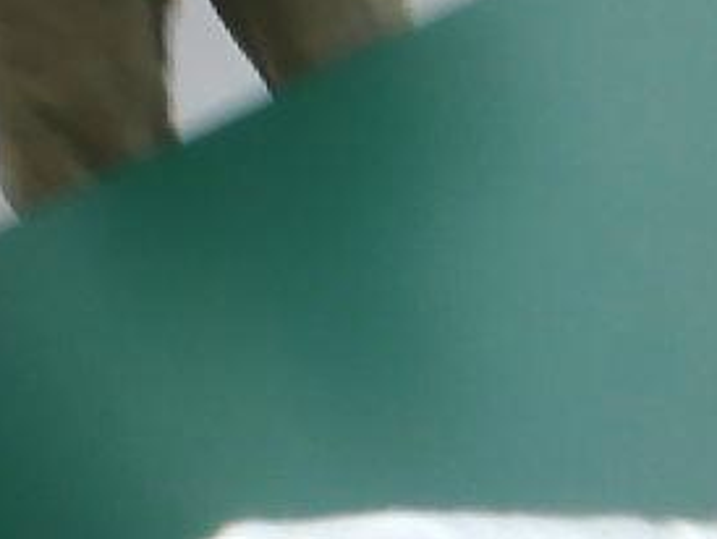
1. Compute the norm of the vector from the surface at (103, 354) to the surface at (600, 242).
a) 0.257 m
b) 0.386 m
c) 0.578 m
a
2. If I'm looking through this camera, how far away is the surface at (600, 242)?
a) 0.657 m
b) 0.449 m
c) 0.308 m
a
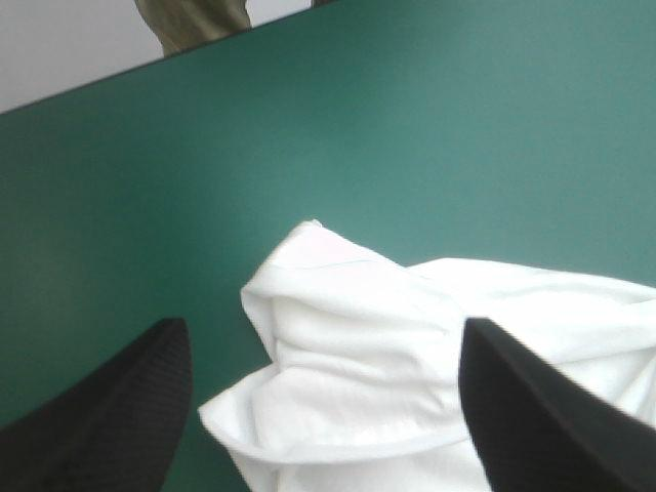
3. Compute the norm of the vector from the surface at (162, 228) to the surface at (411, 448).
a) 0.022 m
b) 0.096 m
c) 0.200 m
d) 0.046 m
c
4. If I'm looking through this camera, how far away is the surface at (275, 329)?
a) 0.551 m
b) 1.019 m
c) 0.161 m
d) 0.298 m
d
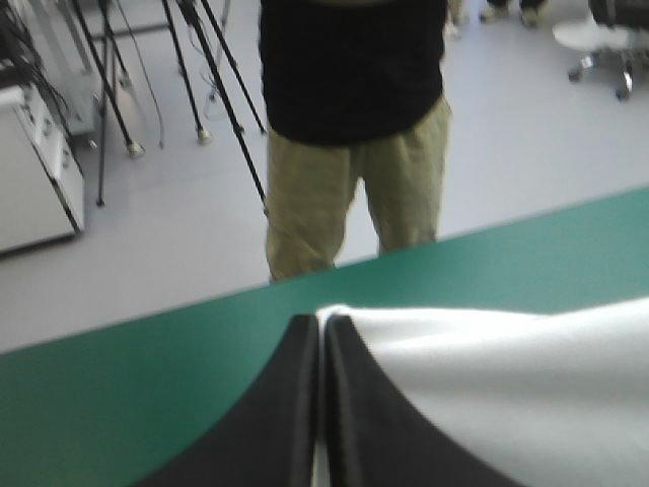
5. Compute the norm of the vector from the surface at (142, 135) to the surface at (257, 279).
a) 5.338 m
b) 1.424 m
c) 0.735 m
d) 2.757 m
b
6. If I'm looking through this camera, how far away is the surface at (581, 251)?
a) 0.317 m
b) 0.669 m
b
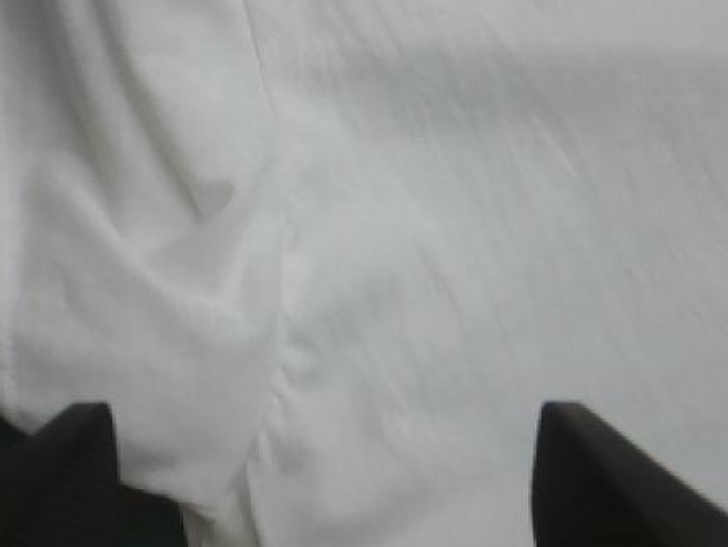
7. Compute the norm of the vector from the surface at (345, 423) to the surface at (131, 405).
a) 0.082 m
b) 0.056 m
b
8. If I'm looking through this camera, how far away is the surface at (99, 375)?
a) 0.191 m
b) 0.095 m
a
